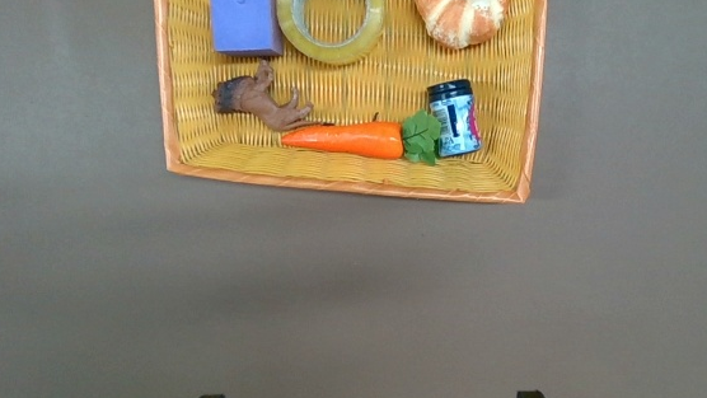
Suppose a fan blew on the purple block at 246,28 from the side that faces the centre of the picture. Which way would it get pushed, right or left?
1: left
2: right
Answer: 1
To set a block down between the purple block at 246,28 and the croissant in the image, which side of the purple block at 246,28 should it go on, left or right?
1: right
2: left
Answer: 1
If the camera pans steadily, which direction, right or left, makes the croissant drop out of view soonest?
1: left
2: right
Answer: 1
